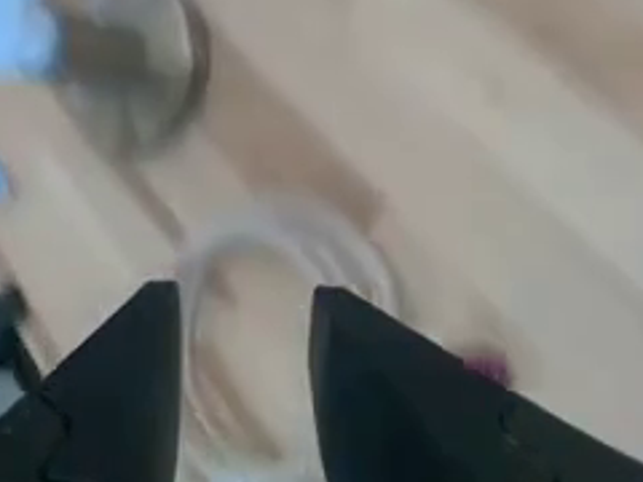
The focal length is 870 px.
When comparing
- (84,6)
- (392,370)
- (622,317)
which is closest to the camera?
(392,370)

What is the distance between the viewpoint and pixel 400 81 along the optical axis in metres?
0.398

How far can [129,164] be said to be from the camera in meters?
0.487

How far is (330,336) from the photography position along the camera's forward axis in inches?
3.82

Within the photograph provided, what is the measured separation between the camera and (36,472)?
2.35 inches

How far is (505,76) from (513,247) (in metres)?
0.071

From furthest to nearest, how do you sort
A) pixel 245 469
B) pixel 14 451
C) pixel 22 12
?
1. pixel 245 469
2. pixel 22 12
3. pixel 14 451

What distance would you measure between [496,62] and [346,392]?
0.997ft

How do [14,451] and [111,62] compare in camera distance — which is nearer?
[14,451]

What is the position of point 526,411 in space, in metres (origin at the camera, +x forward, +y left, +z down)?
(0.078, -0.017, 0.014)

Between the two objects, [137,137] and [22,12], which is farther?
[137,137]

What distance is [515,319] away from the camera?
0.368m

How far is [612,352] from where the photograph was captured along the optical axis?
0.348m

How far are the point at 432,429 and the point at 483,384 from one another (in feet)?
0.038

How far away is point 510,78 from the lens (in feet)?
1.221

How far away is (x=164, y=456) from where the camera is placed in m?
0.083

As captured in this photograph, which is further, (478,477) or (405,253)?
(405,253)

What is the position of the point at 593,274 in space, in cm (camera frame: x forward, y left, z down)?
(35.2, -10.0, 1.2)

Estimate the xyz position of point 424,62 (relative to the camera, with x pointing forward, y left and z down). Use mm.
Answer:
(393, -44, -79)

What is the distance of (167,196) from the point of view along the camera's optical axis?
18.54 inches

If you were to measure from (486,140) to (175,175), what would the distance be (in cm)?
17.3

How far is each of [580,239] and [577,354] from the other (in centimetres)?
4.4

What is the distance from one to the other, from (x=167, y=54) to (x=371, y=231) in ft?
0.488
